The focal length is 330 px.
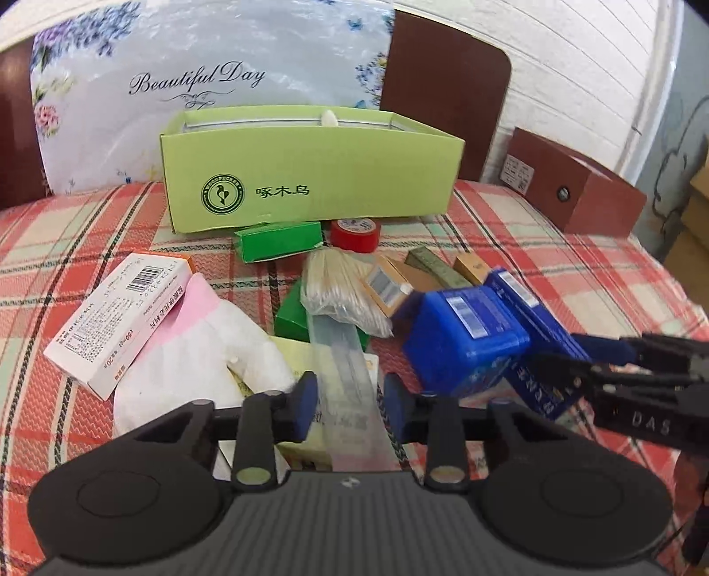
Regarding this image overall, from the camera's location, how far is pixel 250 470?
2.43 inches

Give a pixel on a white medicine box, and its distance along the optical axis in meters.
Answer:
(120, 319), 0.166 meters

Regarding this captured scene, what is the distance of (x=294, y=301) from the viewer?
212 millimetres

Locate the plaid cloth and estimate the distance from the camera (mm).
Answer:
(510,248), 358 mm

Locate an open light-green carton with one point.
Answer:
[310, 169]

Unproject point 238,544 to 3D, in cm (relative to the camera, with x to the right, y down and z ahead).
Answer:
(-1.8, 4.0, 4.1)

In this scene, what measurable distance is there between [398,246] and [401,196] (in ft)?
0.164

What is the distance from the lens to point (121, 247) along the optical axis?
0.247 m

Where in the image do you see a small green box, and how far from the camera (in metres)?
[279, 242], 0.225 metres

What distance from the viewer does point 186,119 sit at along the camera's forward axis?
309mm

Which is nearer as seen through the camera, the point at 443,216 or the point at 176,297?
the point at 176,297

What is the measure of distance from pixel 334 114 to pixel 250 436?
390 mm

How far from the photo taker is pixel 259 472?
6.1 centimetres

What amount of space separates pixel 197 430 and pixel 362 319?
0.422 ft

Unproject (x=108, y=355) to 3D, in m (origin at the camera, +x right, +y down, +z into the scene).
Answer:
(-0.136, 0.031, 0.148)

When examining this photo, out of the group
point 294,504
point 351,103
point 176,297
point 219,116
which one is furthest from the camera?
point 351,103

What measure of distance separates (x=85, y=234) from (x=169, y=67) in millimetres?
218

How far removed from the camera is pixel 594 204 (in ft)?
1.301

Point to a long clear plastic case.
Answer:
(346,355)

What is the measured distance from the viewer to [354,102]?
37.8cm

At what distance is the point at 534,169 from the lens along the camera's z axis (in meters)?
0.449

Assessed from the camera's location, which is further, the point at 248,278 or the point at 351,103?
the point at 351,103
